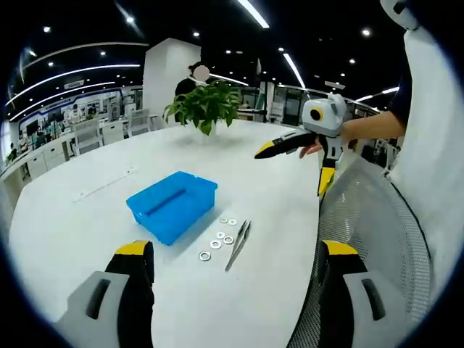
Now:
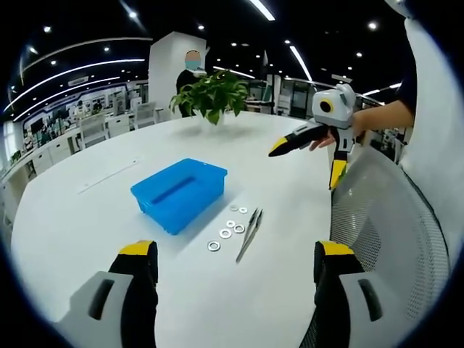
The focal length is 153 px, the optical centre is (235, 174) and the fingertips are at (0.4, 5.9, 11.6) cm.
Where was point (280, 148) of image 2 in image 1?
[267, 152]
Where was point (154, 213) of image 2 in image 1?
[149, 224]
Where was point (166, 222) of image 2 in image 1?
[160, 233]
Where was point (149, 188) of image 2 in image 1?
[144, 201]
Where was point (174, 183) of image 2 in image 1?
[167, 195]
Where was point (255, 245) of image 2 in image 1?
[244, 255]
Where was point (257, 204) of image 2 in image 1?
[245, 216]
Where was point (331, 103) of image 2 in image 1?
[322, 112]
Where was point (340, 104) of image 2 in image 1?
[330, 113]
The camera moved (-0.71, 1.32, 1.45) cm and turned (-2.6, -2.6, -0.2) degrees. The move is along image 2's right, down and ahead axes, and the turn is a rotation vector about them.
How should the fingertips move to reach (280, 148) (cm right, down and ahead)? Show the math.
Match in image 1: (267, 152)
Lens distortion: small
Corrected for the turn = (267, 152) rotated by (2.6, 2.6, 0.2) degrees = (275, 145)
Parallax in x = 275 - 280 = -5 px, too small to triangulate
Depth by eye ≈ 28.6 cm
Right of the camera ≈ 8.9 cm
Down from the camera ≈ -5.0 cm
Offset = (right, down, depth) - fingertips = (8.9, -5.0, 28.6) - (0.4, 5.9, 11.6) = (8.5, -10.9, 17.0) cm
Between the fingers? no
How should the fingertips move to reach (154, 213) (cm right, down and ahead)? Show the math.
Match in image 1: (149, 224)
Lens distortion: too large to triangulate
Depth by eye ≈ 20.8 cm
Right of the camera ≈ -12.4 cm
Down from the camera ≈ 6.0 cm
Offset = (right, down, depth) - fingertips = (-12.4, 6.0, 20.8) - (0.4, 5.9, 11.6) = (-12.8, 0.1, 9.2) cm
Between the fingers? no
